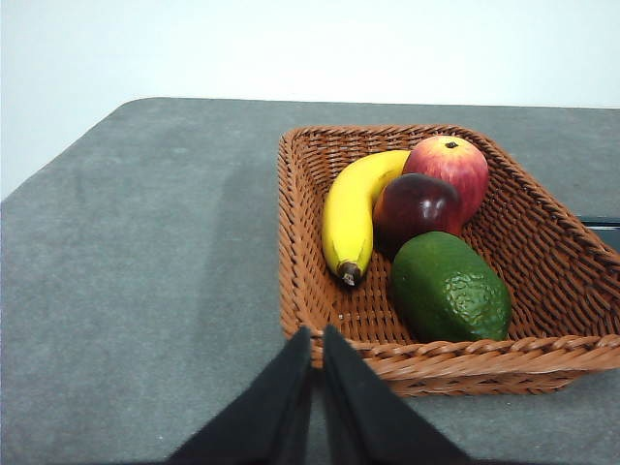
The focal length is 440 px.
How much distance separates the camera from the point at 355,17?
24.80 inches

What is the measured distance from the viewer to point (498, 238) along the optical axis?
33.9 cm

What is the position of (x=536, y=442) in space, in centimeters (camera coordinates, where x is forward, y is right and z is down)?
(22.2, 11.0, 10.5)

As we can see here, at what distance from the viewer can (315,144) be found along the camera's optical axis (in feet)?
1.378

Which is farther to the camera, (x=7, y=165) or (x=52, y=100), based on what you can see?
(x=7, y=165)

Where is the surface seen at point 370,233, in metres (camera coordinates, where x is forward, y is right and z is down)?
(0.307, 0.037, 0.001)

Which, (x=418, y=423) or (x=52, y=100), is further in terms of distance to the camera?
(x=52, y=100)

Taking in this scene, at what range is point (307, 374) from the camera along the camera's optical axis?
0.341 feet

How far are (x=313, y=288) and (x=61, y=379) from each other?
150 millimetres

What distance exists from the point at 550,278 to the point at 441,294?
0.309ft

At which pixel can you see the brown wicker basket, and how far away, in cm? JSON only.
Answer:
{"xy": [301, 290], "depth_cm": 22.2}

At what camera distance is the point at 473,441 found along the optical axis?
222mm

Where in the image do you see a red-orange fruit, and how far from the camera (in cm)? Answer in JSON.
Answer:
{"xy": [447, 165], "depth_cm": 33.4}

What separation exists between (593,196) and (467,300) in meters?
0.312

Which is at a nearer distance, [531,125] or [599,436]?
[599,436]

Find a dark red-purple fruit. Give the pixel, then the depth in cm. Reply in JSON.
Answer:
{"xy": [419, 203], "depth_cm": 29.7}

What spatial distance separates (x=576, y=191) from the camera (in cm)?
46.0

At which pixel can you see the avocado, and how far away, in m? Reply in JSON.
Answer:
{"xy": [450, 287], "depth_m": 0.234}

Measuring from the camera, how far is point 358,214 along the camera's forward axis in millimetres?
315

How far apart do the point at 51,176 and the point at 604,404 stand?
1.667 feet

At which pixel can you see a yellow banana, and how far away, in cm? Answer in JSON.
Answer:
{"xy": [351, 212], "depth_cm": 31.6}

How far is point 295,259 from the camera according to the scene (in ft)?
0.789
